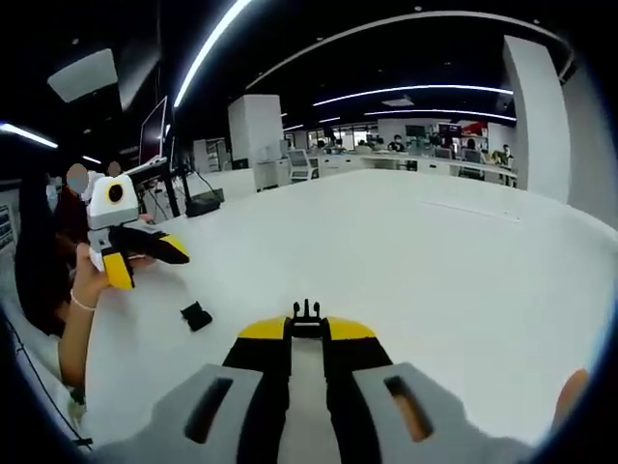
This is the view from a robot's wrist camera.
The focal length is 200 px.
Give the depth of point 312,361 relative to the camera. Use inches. 4.3
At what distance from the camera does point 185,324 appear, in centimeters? 14.2
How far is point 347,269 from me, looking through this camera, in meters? 0.198
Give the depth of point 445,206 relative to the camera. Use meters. 0.346
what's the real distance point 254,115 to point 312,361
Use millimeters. 5101
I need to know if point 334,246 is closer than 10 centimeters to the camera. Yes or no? no
